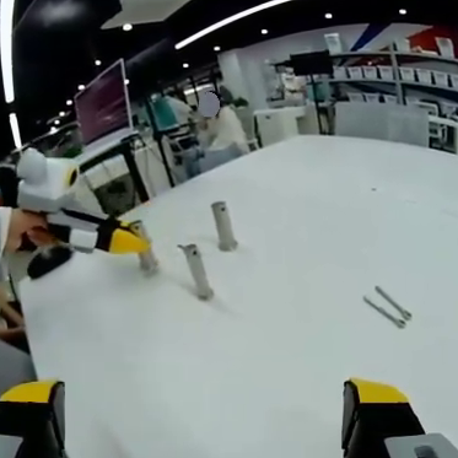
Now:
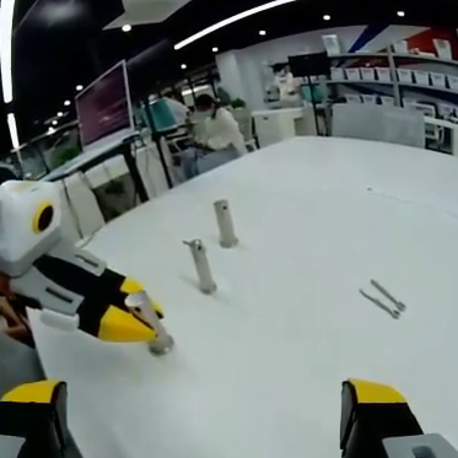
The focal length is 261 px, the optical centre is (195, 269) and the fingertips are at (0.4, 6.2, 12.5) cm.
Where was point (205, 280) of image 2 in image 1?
[202, 286]
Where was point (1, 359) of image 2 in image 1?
out of view
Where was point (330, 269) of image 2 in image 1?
[333, 274]
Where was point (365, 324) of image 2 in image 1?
[367, 332]
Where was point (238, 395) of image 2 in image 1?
[235, 406]
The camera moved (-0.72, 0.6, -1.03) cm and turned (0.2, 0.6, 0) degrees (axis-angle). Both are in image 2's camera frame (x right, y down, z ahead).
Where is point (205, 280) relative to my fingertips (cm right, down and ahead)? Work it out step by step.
Same point in image 1: (202, 286)
Lens distortion: small
With the camera's turn undone = (202, 286) rotated by (-0.2, -0.6, 0) degrees = (199, 287)
Parallax in y = 287 − 280 = 7 px, too small to triangulate
Depth by eye ≈ 28.7 cm
Right of the camera = (x − centre x) × depth ÷ focal length = (205 − 195) × 28.7 ÷ 261 = 1.1 cm
Down from the camera = (y − centre y) × depth ÷ focal length = (280 − 269) × 28.7 ÷ 261 = 1.2 cm
From the fingertips = (right, down, depth) − fingertips = (1.1, 1.2, 28.7) − (0.4, 6.2, 12.5) = (0.7, -5.0, 16.2) cm
Would the fingertips close on that exact spot? no
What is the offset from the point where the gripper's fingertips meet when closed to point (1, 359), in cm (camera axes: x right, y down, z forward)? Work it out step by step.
Same point in image 1: out of view, so can't triangulate
Depth by eye ≈ 22.1 cm
Right of the camera ≈ -21.9 cm
Down from the camera ≈ 10.1 cm
From the fingertips = (right, down, depth) − fingertips = (-21.9, 10.1, 22.1) − (0.4, 6.2, 12.5) = (-22.3, 3.9, 9.6) cm
Would the fingertips close on that exact spot? no
